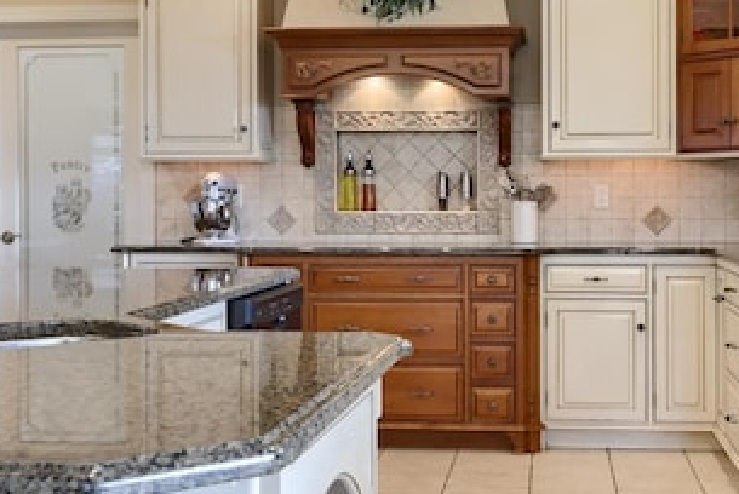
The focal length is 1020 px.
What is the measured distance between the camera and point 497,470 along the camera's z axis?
14.1 ft

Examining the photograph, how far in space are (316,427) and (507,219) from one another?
3.99m

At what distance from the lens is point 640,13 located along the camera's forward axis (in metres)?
4.60

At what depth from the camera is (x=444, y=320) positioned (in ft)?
15.0

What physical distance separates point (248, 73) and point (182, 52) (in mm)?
335

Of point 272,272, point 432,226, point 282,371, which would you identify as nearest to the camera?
point 282,371

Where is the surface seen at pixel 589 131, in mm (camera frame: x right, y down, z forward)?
(1026, -535, 4667)

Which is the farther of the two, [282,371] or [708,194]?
[708,194]

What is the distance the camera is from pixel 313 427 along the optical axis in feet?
3.77

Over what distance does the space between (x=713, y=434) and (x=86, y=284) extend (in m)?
2.96

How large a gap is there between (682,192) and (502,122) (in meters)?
0.95

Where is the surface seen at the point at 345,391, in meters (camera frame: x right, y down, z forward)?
(-0.03, 0.18, 1.32)

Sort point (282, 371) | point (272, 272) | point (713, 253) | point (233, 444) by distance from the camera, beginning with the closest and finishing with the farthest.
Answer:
point (233, 444), point (282, 371), point (272, 272), point (713, 253)

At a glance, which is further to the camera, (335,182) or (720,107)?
(335,182)

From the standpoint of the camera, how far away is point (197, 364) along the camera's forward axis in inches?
58.3

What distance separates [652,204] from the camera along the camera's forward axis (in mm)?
4971

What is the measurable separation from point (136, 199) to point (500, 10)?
2.15 m

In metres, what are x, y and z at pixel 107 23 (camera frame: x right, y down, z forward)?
(-1.39, -1.20, 5.48)

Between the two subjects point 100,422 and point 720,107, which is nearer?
point 100,422

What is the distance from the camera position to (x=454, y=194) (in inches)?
203

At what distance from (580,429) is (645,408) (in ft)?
1.01

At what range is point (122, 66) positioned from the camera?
553 centimetres

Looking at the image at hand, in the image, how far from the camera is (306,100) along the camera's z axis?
500 cm
